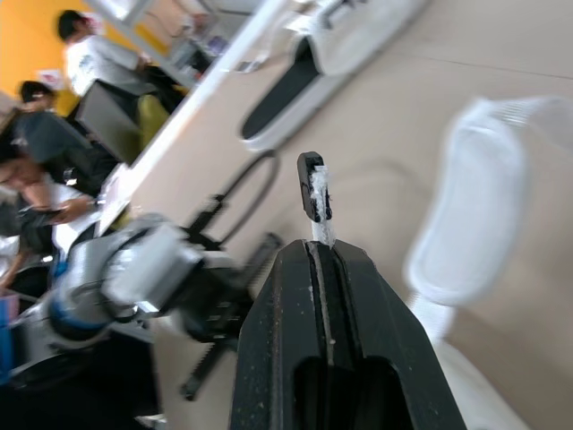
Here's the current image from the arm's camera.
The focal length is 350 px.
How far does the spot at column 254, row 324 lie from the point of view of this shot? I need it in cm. 6.6 cm.
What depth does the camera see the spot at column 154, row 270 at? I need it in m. 0.190 m.
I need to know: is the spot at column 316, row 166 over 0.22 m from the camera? No.
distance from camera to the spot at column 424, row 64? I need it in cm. 31.3 cm.
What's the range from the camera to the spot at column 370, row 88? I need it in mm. 349 mm.
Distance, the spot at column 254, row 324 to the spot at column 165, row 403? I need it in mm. 302 mm.
